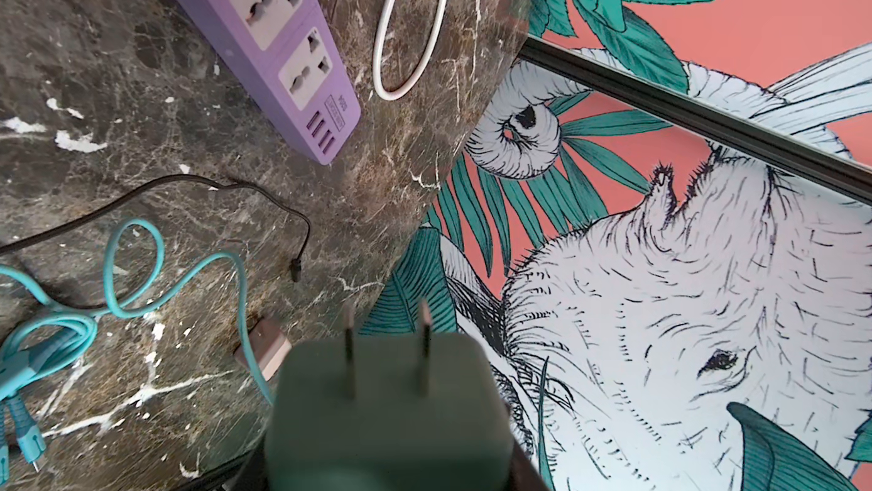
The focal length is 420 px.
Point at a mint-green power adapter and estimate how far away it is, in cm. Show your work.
Position in the image: (389, 439)
Edges: (266, 459), (509, 459)
Size in the image = 509 - 266 = 243 px
Actual size ≈ 3.9 cm
Depth = focal length * actual size / size in the image = 420 * 3.9 / 243 = 6.7 cm
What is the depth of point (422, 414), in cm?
7.0
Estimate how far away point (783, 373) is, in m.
0.61
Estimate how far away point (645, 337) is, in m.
0.66
